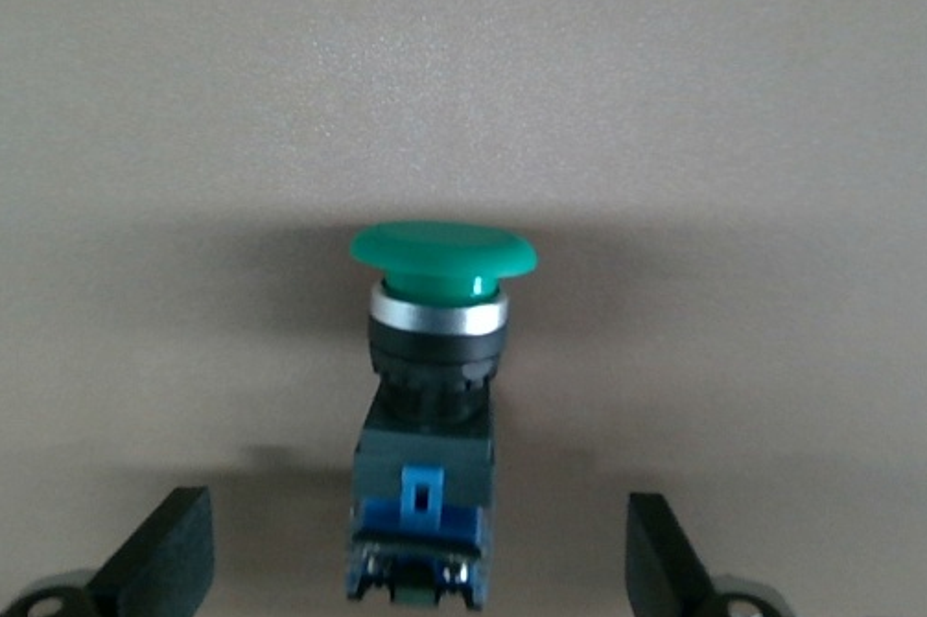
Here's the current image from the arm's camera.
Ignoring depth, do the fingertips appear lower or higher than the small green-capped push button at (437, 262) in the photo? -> Lower.
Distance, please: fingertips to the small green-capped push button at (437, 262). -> About 0.063 meters.
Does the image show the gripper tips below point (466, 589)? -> No.
